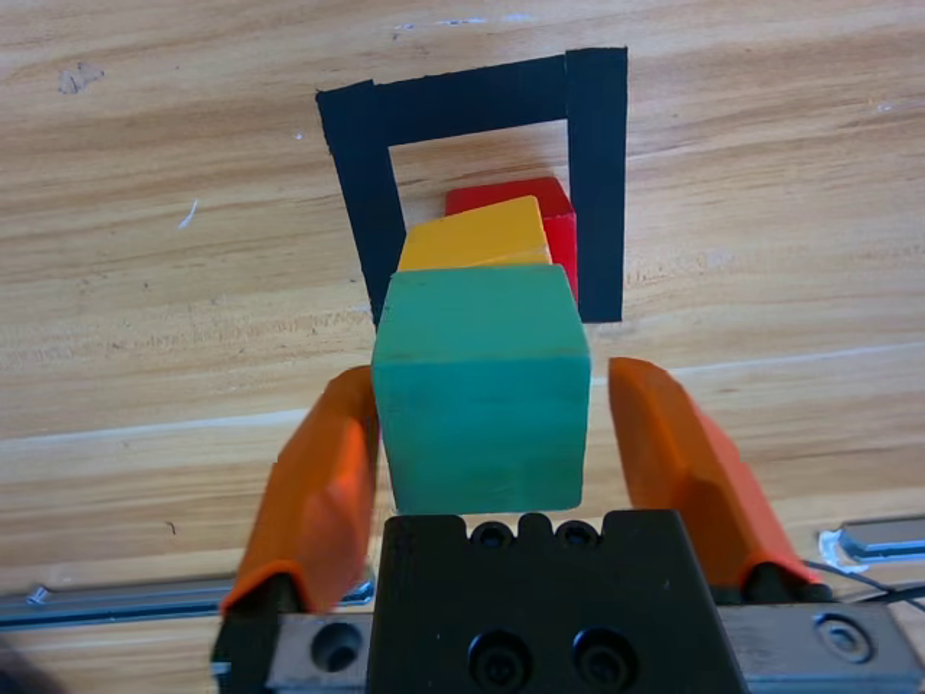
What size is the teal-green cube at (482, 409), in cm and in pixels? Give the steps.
Real size: about 5.3 cm
Opposite edges: (479, 268), (485, 512)
Size in pixels = sqrt((485 - 479)^2 + (512 - 268)^2) = 244 px
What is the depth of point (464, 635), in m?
0.06
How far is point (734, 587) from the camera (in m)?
0.08
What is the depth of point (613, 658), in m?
0.06
